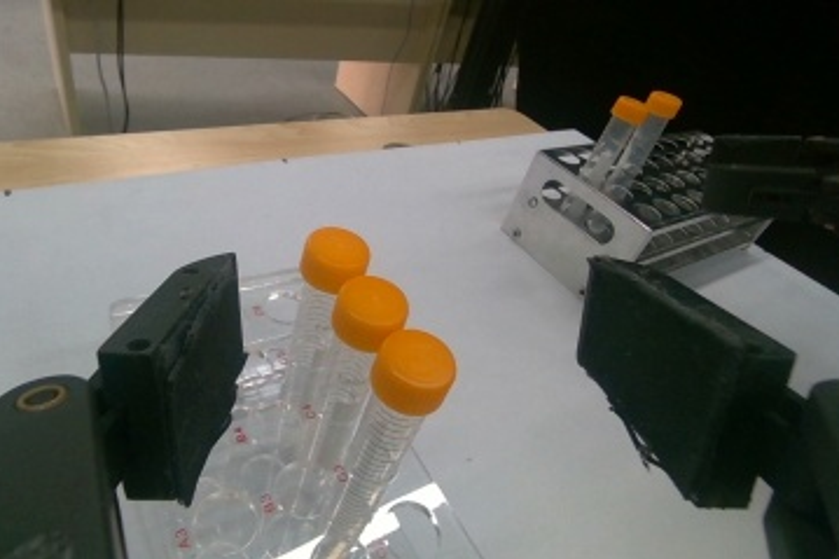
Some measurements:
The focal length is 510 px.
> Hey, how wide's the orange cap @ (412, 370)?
My estimate is 0.7 in.
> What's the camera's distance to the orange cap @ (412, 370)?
Approximately 5.0 in.
